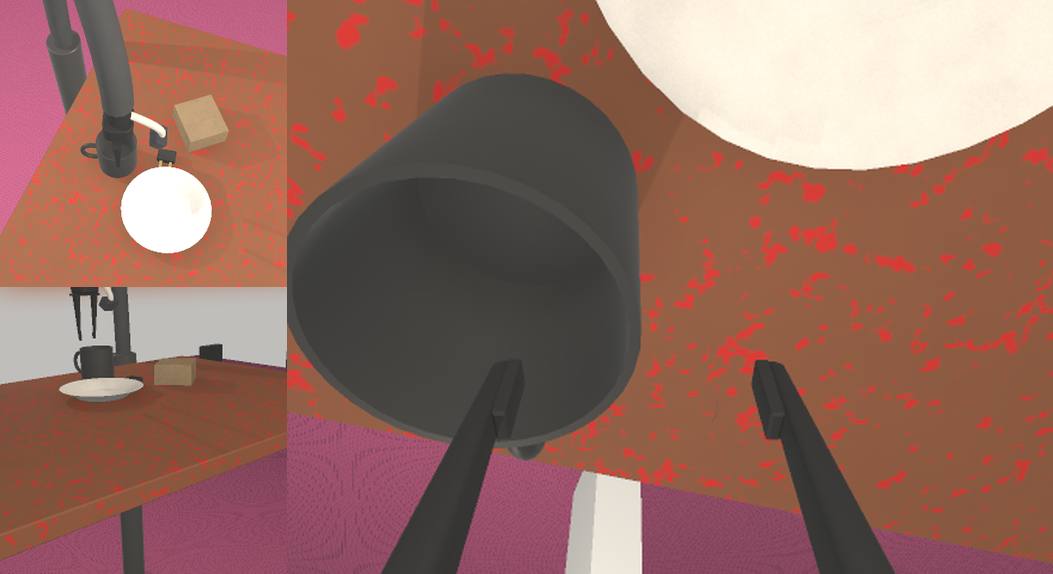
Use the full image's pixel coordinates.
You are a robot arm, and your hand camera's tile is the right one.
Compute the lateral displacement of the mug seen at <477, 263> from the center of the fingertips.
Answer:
For the mug seen at <477, 263>: 68 mm to the left.
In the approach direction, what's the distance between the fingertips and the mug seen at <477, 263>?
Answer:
It's 112 mm.
